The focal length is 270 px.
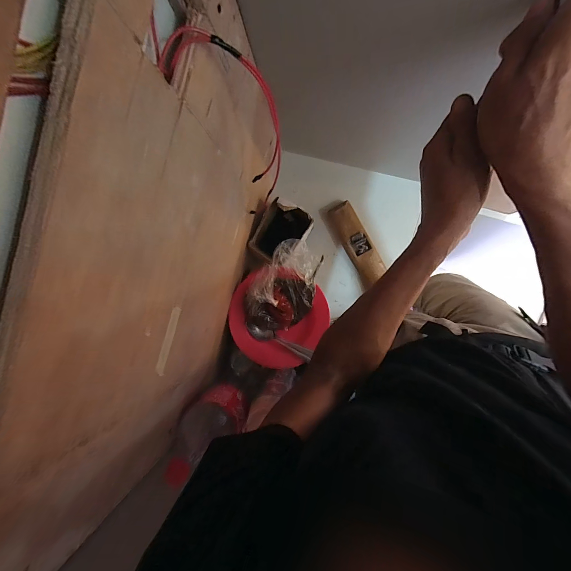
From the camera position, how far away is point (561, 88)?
0.210 m

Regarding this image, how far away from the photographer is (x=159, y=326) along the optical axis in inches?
13.58

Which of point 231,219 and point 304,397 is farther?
point 231,219

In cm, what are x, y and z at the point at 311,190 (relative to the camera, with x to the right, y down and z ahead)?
(6.4, -23.5, 67.0)

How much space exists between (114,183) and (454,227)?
1.076 ft

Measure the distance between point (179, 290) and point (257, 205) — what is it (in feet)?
0.939

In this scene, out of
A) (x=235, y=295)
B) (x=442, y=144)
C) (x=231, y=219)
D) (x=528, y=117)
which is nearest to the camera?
(x=528, y=117)

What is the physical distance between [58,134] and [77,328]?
142mm

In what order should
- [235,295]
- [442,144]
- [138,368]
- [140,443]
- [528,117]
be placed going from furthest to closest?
[235,295] → [140,443] → [138,368] → [442,144] → [528,117]

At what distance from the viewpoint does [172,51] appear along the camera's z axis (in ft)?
0.871

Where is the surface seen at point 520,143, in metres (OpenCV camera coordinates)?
(0.201, -0.121, 0.233)

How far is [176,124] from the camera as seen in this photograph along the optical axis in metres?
0.269

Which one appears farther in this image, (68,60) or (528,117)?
(528,117)

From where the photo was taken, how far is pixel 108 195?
21.5 centimetres

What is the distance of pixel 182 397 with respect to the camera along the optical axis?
474 millimetres

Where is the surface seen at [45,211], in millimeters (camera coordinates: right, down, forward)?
(-154, -47, 174)

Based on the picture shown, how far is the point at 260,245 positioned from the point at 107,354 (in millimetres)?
447

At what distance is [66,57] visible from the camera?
0.168m

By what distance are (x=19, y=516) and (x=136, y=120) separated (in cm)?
33.8

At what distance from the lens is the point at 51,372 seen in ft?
0.697

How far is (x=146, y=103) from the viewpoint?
22.7 centimetres

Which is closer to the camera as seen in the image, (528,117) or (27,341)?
(27,341)

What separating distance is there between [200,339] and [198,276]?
0.458ft
